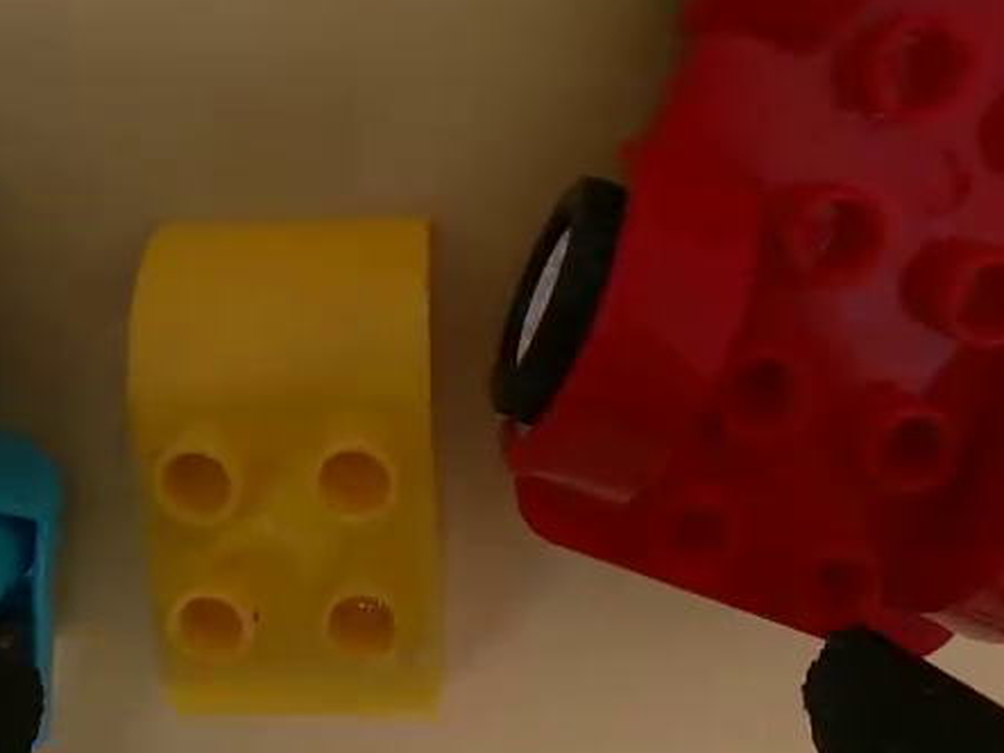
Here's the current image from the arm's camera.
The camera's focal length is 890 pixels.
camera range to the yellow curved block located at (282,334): 9.2 centimeters
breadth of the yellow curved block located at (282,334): 3.1 centimeters
